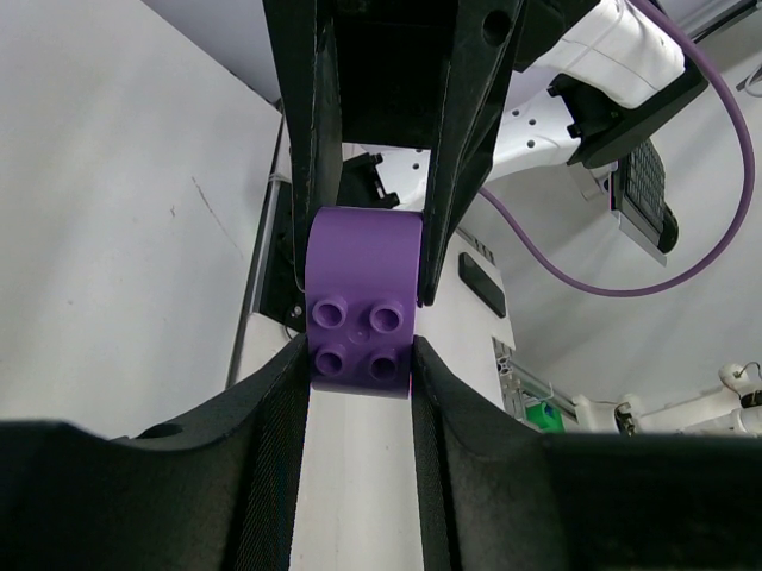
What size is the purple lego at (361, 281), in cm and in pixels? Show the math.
Real span ≈ 5.5 cm
Opposite edges: (352, 391), (367, 209)
Apparent span = √((367 − 352)² + (391 − 209)²) = 183 px
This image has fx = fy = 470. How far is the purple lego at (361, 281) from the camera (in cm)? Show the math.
Depth = focal length × real span ÷ apparent span = 470 × 5.5 ÷ 183 = 14.1 cm
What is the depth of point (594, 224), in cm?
106.9
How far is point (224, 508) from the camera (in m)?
0.064
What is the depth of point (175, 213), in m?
0.450
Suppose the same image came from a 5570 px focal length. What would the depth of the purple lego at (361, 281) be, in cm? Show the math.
Depth = focal length × real span ÷ apparent span = 5570 × 5.5 ÷ 183 = 167.4 cm
